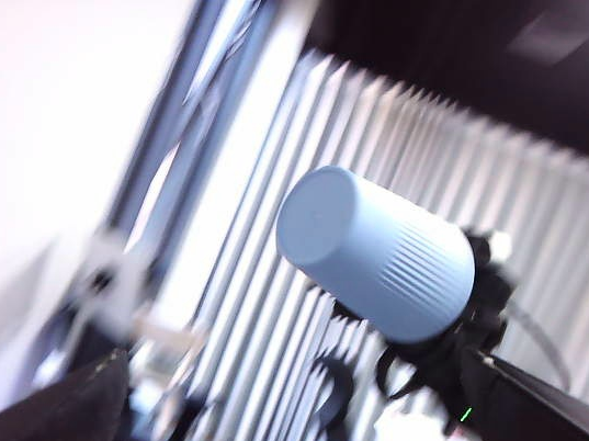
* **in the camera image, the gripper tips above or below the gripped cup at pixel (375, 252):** Below.
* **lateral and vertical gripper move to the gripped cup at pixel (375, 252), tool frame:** Right by 6.7 cm, down by 6.5 cm.
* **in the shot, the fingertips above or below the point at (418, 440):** Above.
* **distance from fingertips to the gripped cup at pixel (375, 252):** 29.3 cm.
